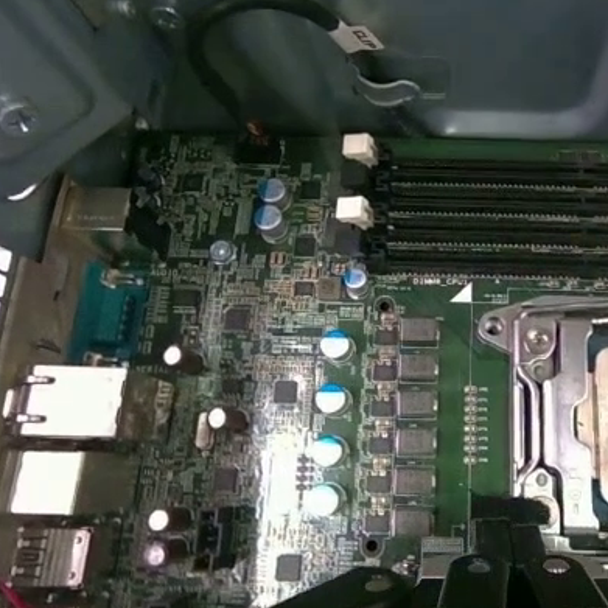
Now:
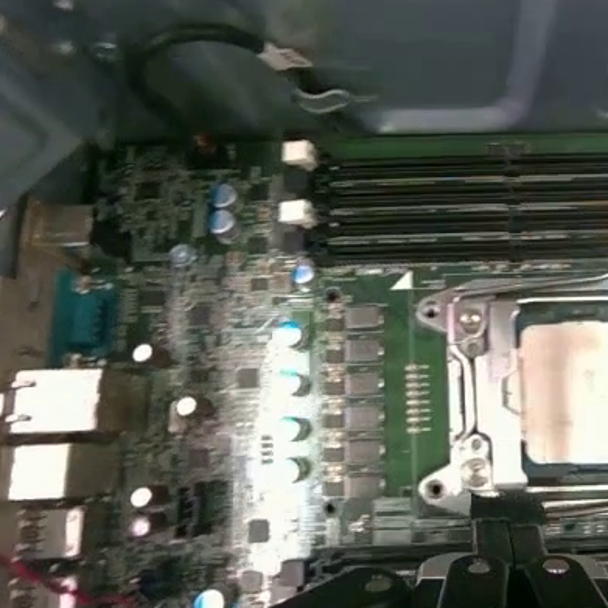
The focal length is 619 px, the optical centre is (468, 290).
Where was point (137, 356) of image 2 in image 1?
[166, 359]
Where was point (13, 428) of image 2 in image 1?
[24, 429]
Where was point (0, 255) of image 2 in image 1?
[27, 237]
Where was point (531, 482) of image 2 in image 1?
[603, 527]
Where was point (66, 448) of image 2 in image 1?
[78, 457]
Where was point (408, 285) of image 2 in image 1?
[468, 298]
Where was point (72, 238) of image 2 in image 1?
[106, 223]
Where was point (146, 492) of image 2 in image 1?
[163, 515]
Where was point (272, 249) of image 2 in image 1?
[320, 252]
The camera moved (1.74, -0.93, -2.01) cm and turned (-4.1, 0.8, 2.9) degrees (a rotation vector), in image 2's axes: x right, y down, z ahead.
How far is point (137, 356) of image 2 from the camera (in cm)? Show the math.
Match in image 1: (166, 359)
Lens distortion: small
Corrected for the turn = (166, 359) rotated by (4.1, -0.8, -2.9) degrees = (160, 330)
Disparity in y = 330 - 356 = -26 px
Pixels from centre = 330 - 290 = 40 px
Depth = (focal length * move down - pixels from centre * move ahead) / disparity = (619 * (-0.93) - 40 * (-2.01)) / (-26) = (-575.67 - (-80.4)) / (-26) = -495.27 / (-26) = 19.0 cm
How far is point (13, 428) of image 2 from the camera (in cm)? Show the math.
Match in image 1: (24, 429)
Lens distortion: too large to triangulate
Depth by eye: about 16.4 cm
